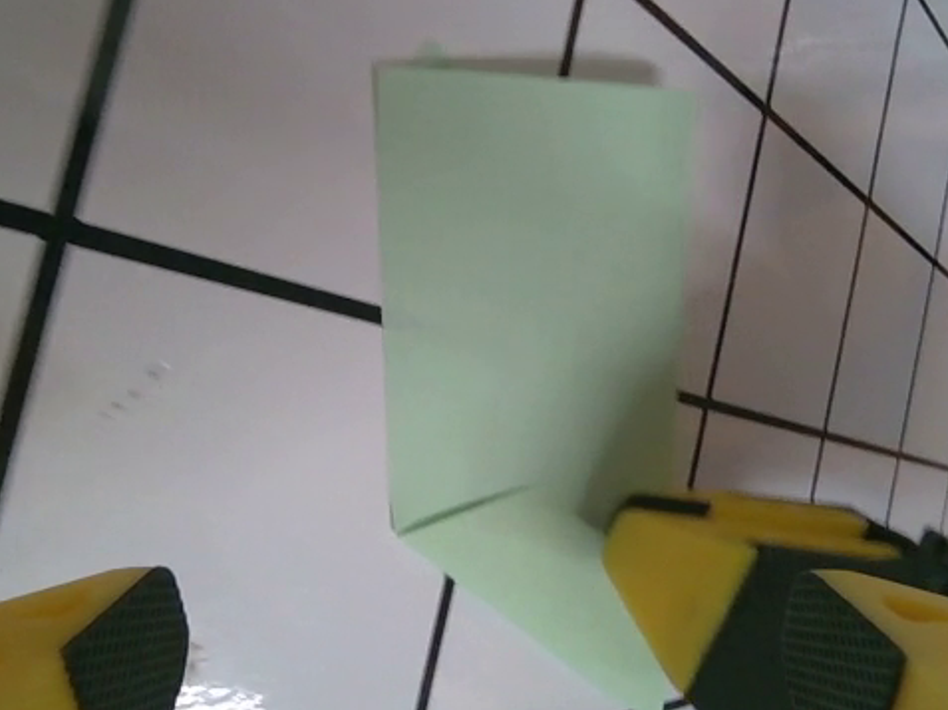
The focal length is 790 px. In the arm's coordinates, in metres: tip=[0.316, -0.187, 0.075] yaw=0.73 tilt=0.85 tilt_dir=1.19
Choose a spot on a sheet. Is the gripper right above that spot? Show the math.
Sheet: at (527, 295)
Where the gripper would land: (220, 480)
Gap right in the picture ~ 0.079 m
Gap up in the picture ~ 0.028 m
Picture right, in the arm's axes = (cos(yaw), sin(yaw)) = (cos(0.73), sin(0.73)) = (0.745, 0.667)
Picture up, in the arm's axes = (-sin(yaw), cos(yaw)) = (-0.667, 0.745)
Move = gap right * picture right + gap up * picture up = 0.079 * (0.745, 0.667) + 0.028 * (-0.667, 0.745) = (0.040, 0.074) m
Goal = tip + move = (0.316, -0.187) + (0.040, 0.074) = (0.356, -0.113) m
Distance to move = sqrt(0.040**2 + 0.074**2) = 0.084 m
Lined up (within 0.02 m)? 0.084 >= 0.02, so no
